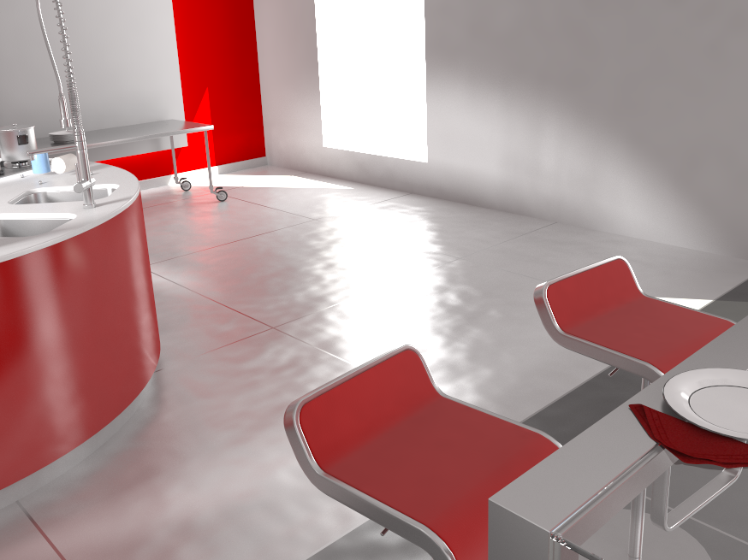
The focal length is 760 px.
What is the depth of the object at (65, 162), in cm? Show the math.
Edge pixels: (50, 163), (76, 163)
Actual span ~ 12.5 cm
Span in the image = 76 - 50 = 26 px
Depth = focal length * actual span / span in the image = 760 * 12.5 / 26 = 365.4 cm
